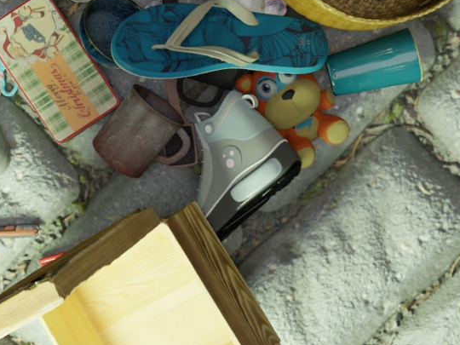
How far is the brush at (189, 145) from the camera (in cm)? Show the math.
Edge pixels: (180, 79), (177, 166)
Physical size parallel to the image plane ≈ 12.8 cm
Apparent size = √((180 − 177)² + (166 − 79)²) = 87 px
Focal length ≈ 780 px
Distance from the camera = focal length × physical size ÷ apparent size = 780 × 12.8 ÷ 87 = 114.8 cm
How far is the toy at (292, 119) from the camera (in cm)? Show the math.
Edge pixels: (242, 74), (313, 161)
Physical size parallel to the image plane ≈ 15.9 cm
Apparent size = √((313 − 242)² + (161 − 74)²) = 112 px
Distance from the camera = focal length × physical size ÷ apparent size = 780 × 15.9 ÷ 112 = 110.7 cm
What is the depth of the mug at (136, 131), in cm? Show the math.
Edge pixels: (168, 102), (115, 170)
Physical size parallel to the image plane ≈ 12.3 cm
Apparent size = √((168 − 115)² + (170 − 102)²) = 86 px
Distance from the camera = focal length × physical size ÷ apparent size = 780 × 12.3 ÷ 86 = 111.6 cm
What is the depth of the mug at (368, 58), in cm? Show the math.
Edge pixels: (328, 76), (418, 53)
Physical size parallel to the image plane ≈ 13.0 cm
Apparent size = √((418 − 328)² + (76 − 53)²) = 93 px
Distance from the camera = focal length × physical size ÷ apparent size = 780 × 13.0 ÷ 93 = 109.0 cm
